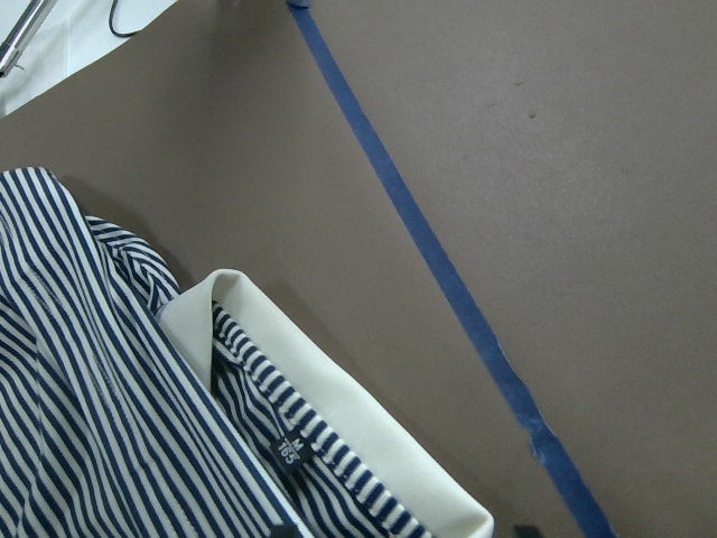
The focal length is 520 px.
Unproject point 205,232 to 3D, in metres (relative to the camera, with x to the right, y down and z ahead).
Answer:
(-0.084, -0.019, 0.283)

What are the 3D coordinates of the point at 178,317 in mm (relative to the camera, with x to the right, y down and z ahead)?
(-86, 24, 246)

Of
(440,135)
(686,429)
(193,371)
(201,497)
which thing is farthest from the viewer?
(440,135)

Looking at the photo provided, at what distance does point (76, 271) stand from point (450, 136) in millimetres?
203

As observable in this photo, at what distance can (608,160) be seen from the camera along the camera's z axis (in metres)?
0.23

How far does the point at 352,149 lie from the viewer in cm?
27.6

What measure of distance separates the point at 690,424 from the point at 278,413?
15.7 cm

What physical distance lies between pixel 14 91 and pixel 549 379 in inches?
24.12

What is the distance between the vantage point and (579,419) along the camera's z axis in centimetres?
19.7

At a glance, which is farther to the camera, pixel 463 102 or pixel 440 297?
pixel 463 102

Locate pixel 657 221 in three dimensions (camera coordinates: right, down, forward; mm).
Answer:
(124, -19, 217)

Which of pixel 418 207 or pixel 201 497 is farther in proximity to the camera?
pixel 418 207

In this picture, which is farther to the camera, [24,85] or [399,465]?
[24,85]

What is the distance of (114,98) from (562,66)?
0.922ft

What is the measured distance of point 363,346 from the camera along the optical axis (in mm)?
233

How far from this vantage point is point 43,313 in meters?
0.26

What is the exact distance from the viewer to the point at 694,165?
0.724 feet

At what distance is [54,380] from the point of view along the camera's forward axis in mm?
249

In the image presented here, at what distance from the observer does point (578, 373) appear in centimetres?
20.3

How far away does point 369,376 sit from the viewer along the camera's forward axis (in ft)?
0.74

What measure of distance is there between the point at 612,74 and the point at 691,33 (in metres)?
0.04

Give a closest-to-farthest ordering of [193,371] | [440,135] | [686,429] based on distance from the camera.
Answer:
[686,429]
[193,371]
[440,135]

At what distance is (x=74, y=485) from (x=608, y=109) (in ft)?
0.98
